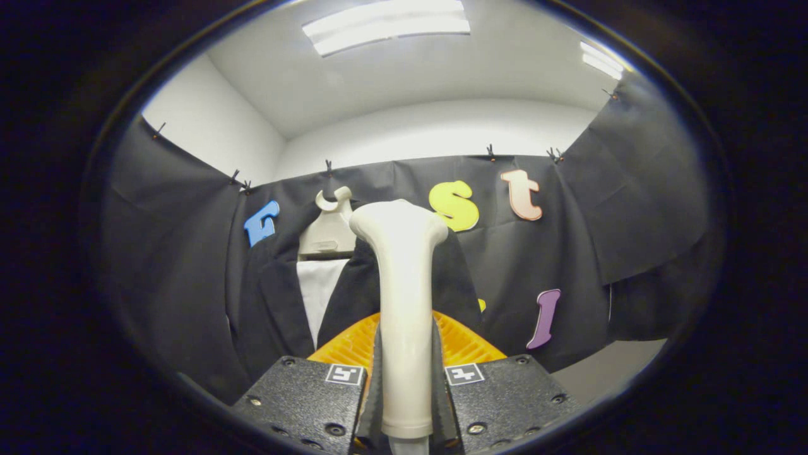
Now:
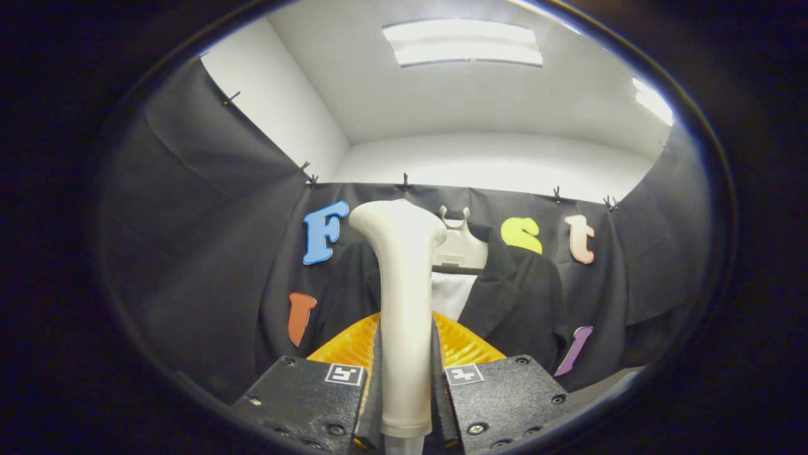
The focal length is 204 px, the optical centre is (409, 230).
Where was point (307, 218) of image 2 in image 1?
[246, 225]
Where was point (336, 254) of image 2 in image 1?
[275, 253]
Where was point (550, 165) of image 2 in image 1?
[487, 125]
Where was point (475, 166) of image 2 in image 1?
[406, 138]
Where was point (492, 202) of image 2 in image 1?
[418, 171]
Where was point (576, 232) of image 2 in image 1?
[516, 188]
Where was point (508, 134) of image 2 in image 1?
[440, 102]
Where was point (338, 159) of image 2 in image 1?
[274, 158]
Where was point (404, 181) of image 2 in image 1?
[327, 167]
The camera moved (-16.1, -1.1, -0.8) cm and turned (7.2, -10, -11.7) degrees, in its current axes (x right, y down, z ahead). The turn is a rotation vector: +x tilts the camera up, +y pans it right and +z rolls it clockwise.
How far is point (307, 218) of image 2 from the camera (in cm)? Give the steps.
Same point in image 1: (246, 225)
Lens distortion: too large to triangulate
Depth by eye ≈ 94.7 cm
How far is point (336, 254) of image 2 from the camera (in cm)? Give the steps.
Same point in image 1: (275, 253)
Lens distortion: too large to triangulate
Depth by eye ≈ 80.7 cm
